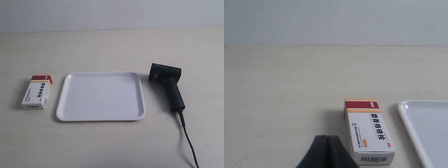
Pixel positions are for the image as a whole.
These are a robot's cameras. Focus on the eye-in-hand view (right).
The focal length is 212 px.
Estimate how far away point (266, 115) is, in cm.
40.2
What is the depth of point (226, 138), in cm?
35.5
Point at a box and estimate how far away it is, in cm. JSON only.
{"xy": [369, 132], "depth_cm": 32.9}
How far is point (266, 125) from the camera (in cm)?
38.1
